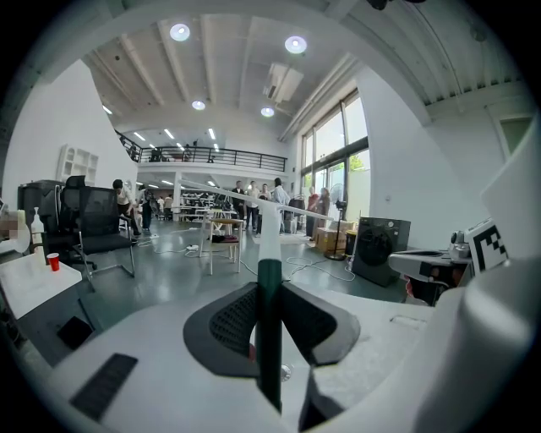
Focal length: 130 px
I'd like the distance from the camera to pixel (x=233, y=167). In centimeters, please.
549.7
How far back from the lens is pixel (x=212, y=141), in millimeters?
6042
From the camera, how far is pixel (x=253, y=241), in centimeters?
314.8
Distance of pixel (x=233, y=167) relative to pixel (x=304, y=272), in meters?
5.338
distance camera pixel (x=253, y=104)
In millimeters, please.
4895
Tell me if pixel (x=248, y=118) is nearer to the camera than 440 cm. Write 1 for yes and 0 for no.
0
